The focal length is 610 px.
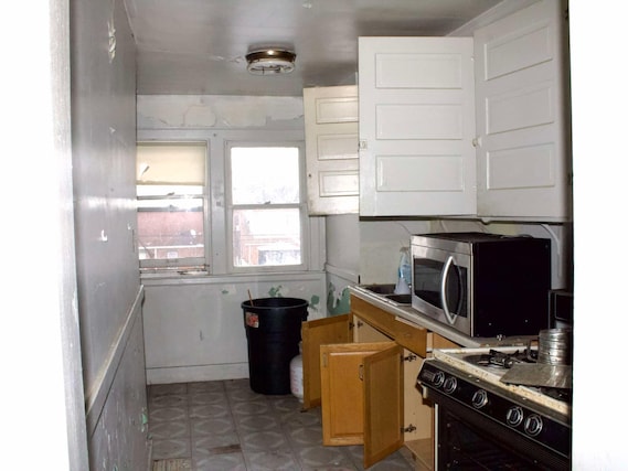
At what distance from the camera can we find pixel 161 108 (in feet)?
15.9

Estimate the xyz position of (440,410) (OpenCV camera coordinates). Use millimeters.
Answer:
(476, 659, 2306)

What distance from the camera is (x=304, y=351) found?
4089 millimetres

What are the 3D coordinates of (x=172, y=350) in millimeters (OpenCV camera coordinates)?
(-1151, 935, 4959)

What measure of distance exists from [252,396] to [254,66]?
2.41 metres

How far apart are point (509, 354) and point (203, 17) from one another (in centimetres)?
208

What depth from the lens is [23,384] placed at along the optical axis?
0.59 m

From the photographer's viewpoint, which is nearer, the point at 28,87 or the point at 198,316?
the point at 28,87

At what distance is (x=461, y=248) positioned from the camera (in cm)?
270

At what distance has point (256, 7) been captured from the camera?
2855 millimetres

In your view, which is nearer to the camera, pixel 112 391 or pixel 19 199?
pixel 19 199

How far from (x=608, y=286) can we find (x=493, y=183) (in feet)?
7.29

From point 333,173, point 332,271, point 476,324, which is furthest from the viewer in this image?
point 332,271

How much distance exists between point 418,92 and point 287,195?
7.26 feet

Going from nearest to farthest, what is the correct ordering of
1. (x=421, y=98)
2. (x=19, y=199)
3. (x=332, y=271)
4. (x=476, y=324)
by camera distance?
(x=19, y=199) < (x=476, y=324) < (x=421, y=98) < (x=332, y=271)

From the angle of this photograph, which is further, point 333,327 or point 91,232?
point 333,327

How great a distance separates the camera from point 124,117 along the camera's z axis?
2622 millimetres

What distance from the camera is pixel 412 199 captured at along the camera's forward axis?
10.4 feet

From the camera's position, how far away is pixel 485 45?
293cm

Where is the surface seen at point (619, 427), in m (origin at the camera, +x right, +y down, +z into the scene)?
(0.38, 0.24, 0.77)

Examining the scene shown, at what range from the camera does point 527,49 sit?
2576mm

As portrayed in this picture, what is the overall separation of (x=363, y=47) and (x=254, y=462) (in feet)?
7.57

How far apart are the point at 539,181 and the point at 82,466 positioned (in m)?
2.25
